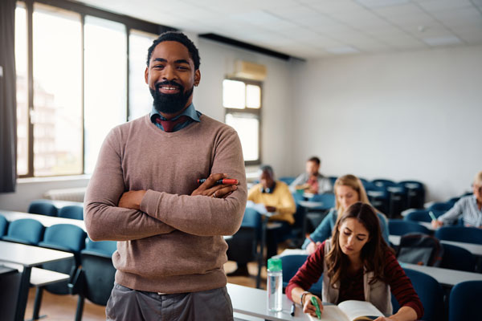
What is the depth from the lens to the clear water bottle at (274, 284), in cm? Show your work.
Opposite edges: (274, 257), (274, 312)
Physical size across the view ≈ 25.2 cm
Apparent size = 312 − 257 = 55 px
Focal length ≈ 450 px
Distance from the camera = focal length × physical size / apparent size = 450 × 25.2 / 55 = 206.2 cm
